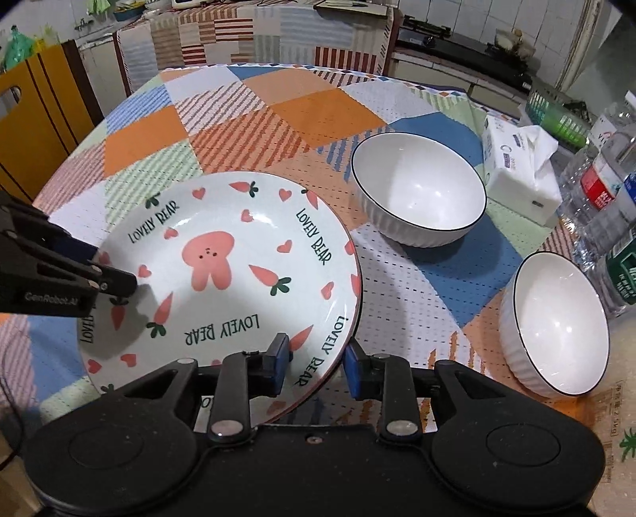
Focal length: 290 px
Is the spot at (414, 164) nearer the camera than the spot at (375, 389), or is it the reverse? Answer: The spot at (375, 389).
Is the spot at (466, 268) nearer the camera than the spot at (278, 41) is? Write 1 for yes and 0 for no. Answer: 1
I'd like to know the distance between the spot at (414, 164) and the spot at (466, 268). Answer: ~4.3 inches.
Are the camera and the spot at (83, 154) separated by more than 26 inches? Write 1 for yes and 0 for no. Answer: 0
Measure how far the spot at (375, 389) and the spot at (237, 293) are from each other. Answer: ~5.2 inches.
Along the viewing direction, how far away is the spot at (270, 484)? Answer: ~1.7 inches.
